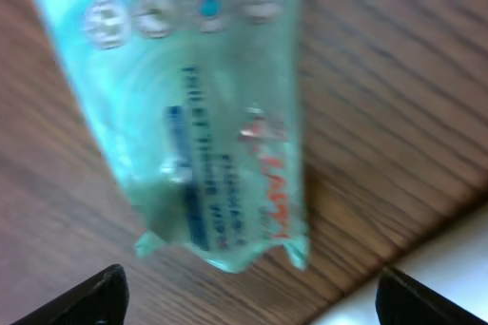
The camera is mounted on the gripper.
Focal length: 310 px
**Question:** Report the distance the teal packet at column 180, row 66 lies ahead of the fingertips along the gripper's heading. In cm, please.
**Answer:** 2.8 centimetres

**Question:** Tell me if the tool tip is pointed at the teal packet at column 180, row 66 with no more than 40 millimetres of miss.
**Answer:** no

